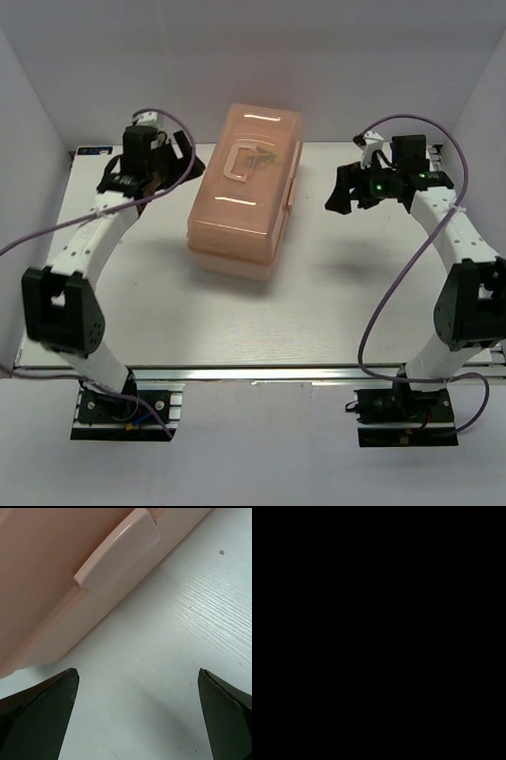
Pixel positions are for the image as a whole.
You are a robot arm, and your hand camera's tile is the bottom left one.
**Straight-line distance, gripper fingertips to the latch seen at (115, 554)?
[A] 73 mm
[B] 187 mm
[C] 117 mm**
C

